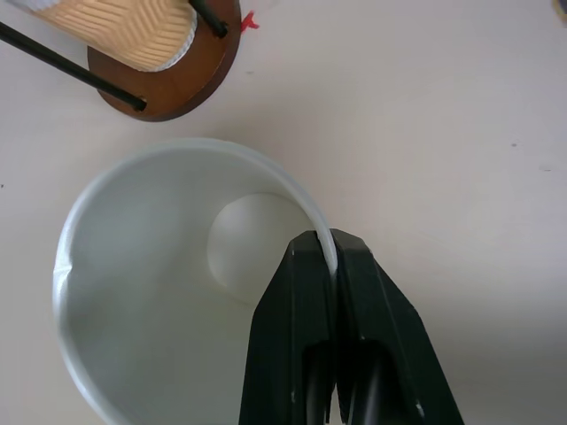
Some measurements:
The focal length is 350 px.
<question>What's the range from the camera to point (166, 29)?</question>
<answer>7.3in</answer>
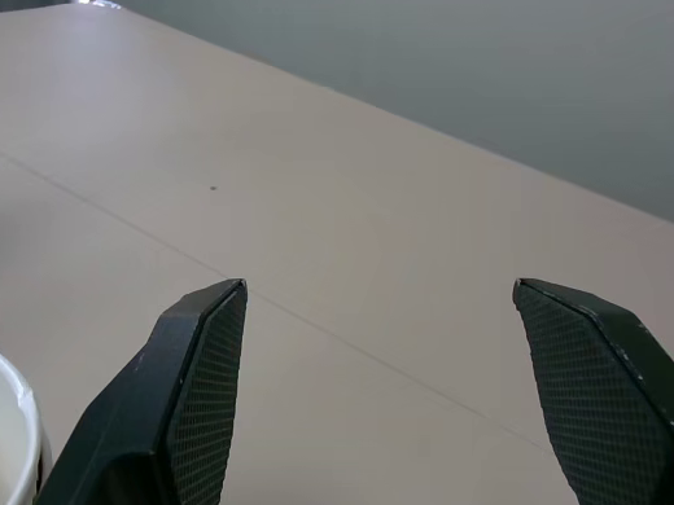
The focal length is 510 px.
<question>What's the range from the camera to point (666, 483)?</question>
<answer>2.4in</answer>
